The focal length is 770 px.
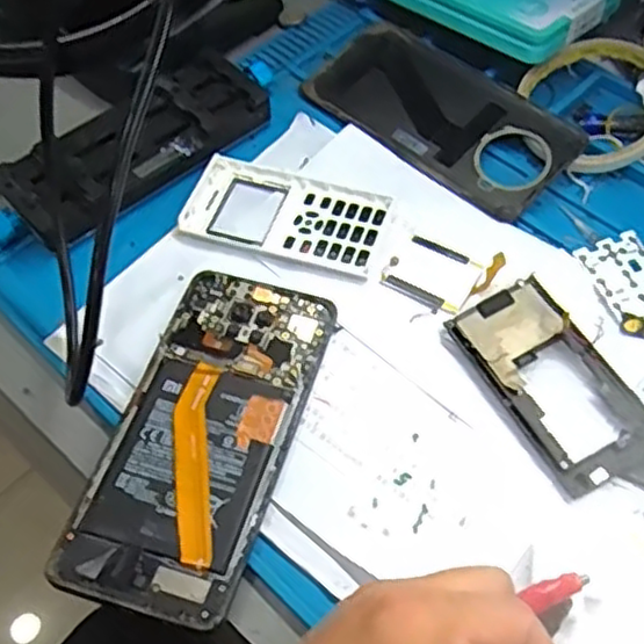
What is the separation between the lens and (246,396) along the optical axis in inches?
13.71

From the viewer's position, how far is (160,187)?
1.390ft

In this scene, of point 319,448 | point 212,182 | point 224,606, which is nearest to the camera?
point 224,606

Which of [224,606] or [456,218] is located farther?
[456,218]

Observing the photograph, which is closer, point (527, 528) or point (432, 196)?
point (527, 528)

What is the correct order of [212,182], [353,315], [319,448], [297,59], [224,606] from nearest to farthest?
[224,606] → [319,448] → [353,315] → [212,182] → [297,59]

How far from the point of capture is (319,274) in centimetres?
39.7

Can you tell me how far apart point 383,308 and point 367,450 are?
0.08 metres

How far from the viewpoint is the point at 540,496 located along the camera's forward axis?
32.2 cm

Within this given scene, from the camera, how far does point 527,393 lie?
0.34 m

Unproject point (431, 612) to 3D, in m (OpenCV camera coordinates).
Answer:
(0.034, 0.090, 0.233)

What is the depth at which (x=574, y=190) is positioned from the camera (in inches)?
16.61

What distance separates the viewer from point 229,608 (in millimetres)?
298

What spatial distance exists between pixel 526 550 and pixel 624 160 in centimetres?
22.5

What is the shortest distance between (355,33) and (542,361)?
261mm

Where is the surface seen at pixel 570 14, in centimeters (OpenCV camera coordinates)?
(14.1, -17.4, 43.9)

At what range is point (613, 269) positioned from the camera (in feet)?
1.25

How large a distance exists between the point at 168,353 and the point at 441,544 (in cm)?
15.1

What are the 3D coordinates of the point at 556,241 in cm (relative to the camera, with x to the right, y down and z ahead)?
(12.1, -4.1, 39.7)

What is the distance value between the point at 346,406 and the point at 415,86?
8.37 inches

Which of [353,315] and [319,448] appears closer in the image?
[319,448]

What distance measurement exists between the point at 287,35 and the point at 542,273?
0.24 metres

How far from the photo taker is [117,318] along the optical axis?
384mm
